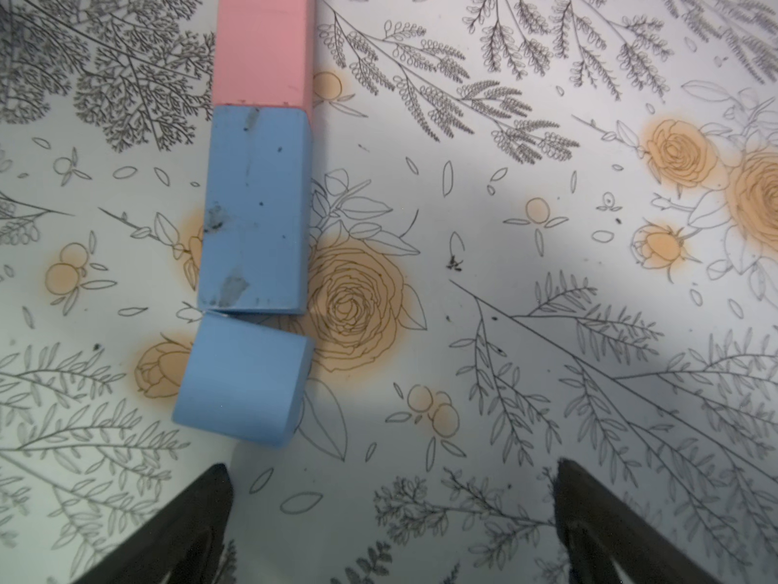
How far are the fingers' ends from the light pink brick at 262,51? Report lengths in inches.
5.3
How much further along its pointing direction must the tool tip go to reach the level of the light blue brick at 254,207? Report lengths in inches.
1.6
In gripper terms, how much left/right and up/down until the tool tip points at the light blue brick at 254,207? Report lengths in inches.
left by 1.7, up by 2.6
